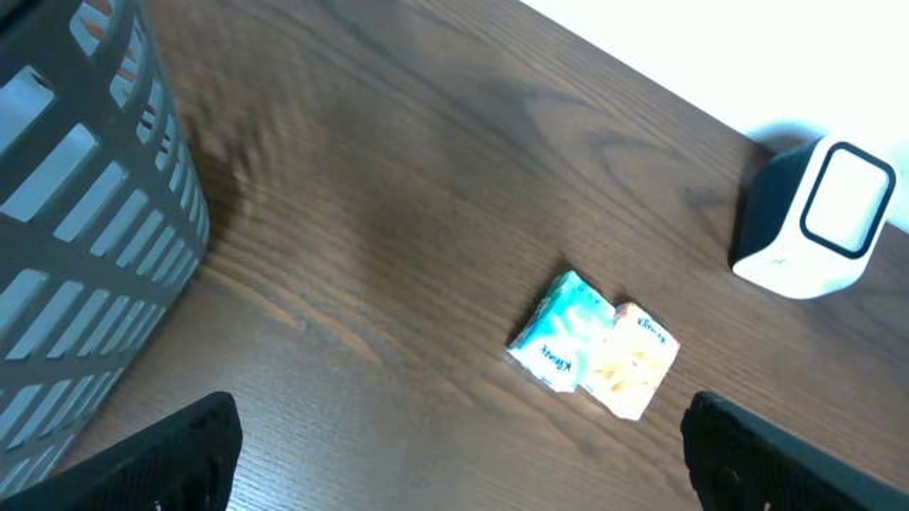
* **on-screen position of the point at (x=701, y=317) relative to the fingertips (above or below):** above
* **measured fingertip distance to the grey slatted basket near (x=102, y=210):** 17.7 cm
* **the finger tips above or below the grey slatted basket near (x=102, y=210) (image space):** below
